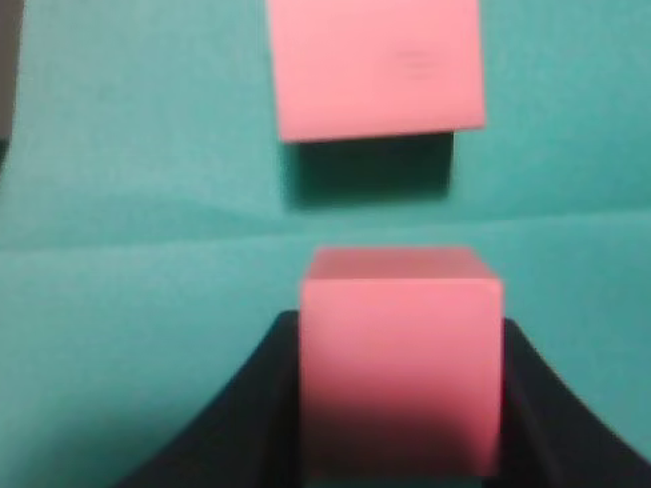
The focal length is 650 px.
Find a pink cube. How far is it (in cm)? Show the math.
Pixel: (374, 6)
Edge pixels: (270, 38), (479, 25)
Span in the image = √((479 - 270)² + (38 - 25)²) = 209 px
Actual span ≈ 2.9 cm
Depth = focal length · actual span / span in the image = 650 · 2.9 / 209 = 9.0 cm
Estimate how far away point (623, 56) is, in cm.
12.2
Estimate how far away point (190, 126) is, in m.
0.117
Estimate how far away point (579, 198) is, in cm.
12.4
